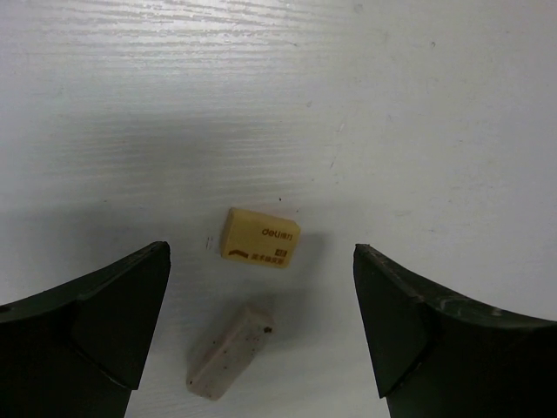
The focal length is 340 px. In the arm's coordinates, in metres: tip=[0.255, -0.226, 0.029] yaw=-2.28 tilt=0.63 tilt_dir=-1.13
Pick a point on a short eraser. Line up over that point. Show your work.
Short eraser: at (256, 239)
Going straight down, the gripper lands at: (256, 244)
Offset right in the image: about 0.000 m
Offset up in the image: about 0.003 m
Image right, in the arm's axes = (cos(yaw), sin(yaw)) = (cos(-2.28), sin(-2.28)) = (-0.651, -0.759)
Image up, in the arm's axes = (-sin(yaw), cos(yaw)) = (0.759, -0.651)
Move = offset right * image right + offset up * image up = 0.000 * (-0.651, -0.759) + 0.003 * (0.759, -0.651) = (0.002, -0.002) m
Goal = tip + move = (0.255, -0.226) + (0.002, -0.002) = (0.257, -0.228) m
Distance to move = sqrt(0.002^2 + (-0.002)^2) = 0.003 m
Lined up already (within 0.02 m)? 0.003 < 0.02, so yes
